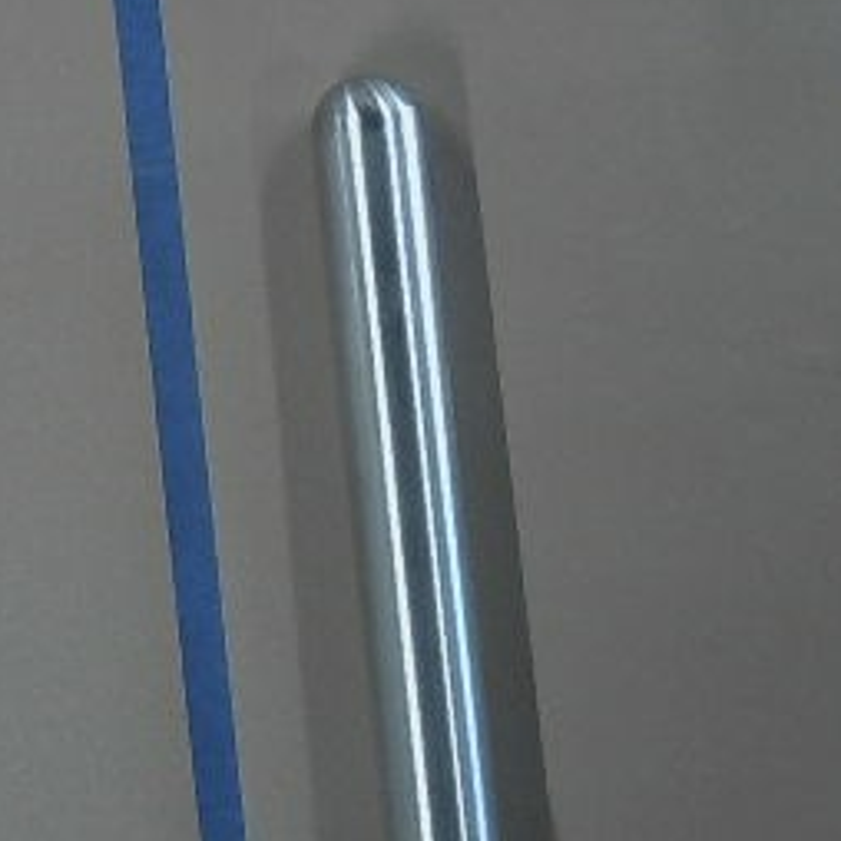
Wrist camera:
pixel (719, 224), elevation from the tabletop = 0.0 cm
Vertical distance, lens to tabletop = 33.5 cm
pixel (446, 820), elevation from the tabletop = 1.5 cm
